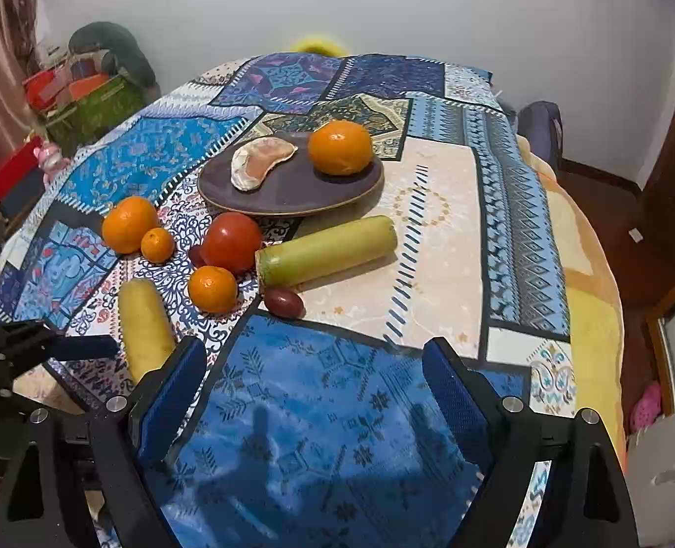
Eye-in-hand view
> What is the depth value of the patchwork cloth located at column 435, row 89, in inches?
17.4 in.
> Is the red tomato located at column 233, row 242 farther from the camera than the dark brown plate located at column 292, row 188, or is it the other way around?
The dark brown plate.
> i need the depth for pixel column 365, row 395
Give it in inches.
7.0 in.
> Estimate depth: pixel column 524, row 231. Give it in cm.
25.5 cm.
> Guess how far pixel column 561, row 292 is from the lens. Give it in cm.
21.3 cm.
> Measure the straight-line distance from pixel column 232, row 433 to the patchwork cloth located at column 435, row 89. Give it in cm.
55.6 cm.
